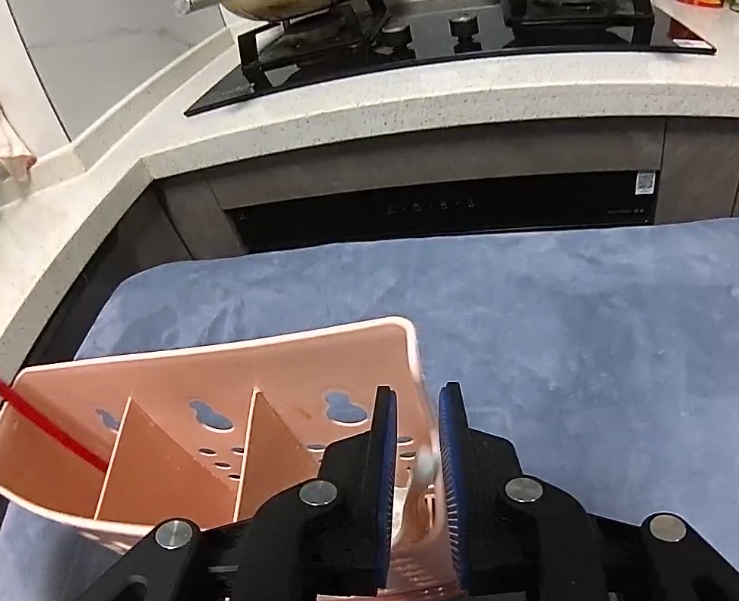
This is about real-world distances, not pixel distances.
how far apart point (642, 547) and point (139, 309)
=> 457 mm
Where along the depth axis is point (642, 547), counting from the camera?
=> 60 mm
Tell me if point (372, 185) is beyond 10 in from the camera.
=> yep
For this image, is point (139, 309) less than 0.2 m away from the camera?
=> nope
